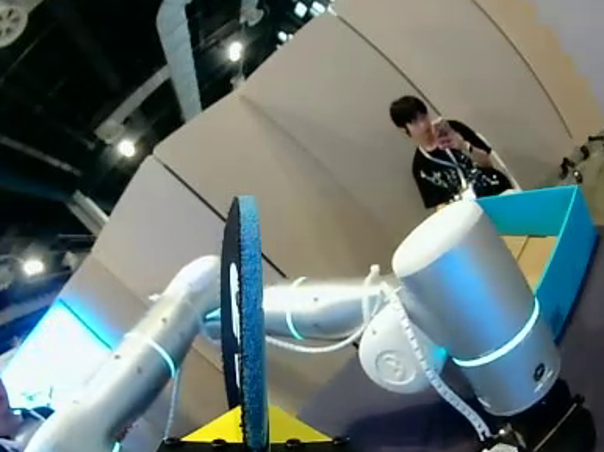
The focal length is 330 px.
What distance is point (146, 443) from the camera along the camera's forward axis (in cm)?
162.0

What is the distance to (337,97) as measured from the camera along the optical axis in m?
1.881

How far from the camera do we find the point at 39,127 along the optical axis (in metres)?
3.874

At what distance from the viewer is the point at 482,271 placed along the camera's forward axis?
22.0 cm

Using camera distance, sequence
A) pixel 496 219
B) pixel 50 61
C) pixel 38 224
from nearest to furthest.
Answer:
pixel 496 219
pixel 50 61
pixel 38 224

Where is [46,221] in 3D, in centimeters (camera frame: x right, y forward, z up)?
(-498.9, 510.8, 33.3)

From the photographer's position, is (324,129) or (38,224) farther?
(38,224)

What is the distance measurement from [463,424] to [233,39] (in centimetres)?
652.9

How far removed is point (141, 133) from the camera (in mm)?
5453

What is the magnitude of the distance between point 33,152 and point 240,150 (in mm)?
4787

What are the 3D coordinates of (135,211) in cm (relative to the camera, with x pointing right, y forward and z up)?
(-89.5, 163.3, 10.4)

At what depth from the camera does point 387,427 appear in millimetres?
618

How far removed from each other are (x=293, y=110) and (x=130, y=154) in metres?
4.786

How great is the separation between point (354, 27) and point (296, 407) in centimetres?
241.1

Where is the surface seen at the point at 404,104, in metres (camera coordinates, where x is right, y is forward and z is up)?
(0.539, 1.583, 0.647)

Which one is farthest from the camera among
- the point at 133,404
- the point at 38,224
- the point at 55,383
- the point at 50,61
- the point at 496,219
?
the point at 38,224

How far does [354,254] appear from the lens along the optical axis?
1.889 m

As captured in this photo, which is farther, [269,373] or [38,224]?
[38,224]

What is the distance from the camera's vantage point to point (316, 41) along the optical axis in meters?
1.809

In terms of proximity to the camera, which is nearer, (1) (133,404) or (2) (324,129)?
(1) (133,404)

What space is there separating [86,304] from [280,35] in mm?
5679

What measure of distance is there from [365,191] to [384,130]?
0.398m

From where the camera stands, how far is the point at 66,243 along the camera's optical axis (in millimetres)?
5299
